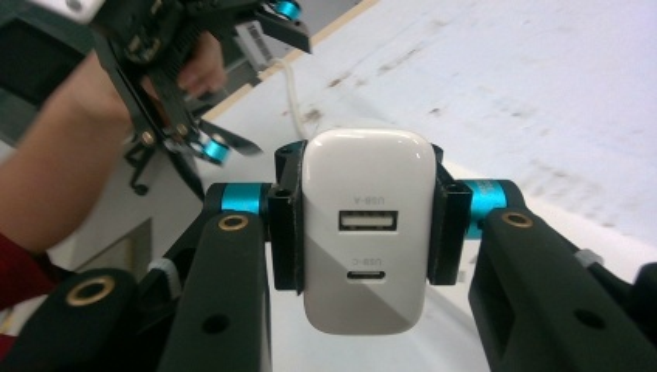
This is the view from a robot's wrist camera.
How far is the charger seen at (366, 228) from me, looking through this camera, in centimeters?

9.1 cm or so.

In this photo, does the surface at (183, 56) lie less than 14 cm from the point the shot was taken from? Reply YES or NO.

NO

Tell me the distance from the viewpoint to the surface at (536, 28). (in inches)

It's 14.0 in away.

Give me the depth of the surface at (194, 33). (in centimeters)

22.8 cm.

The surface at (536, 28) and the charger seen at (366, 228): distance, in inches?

I get 15.1 in.

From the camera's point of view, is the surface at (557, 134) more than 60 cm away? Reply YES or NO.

NO

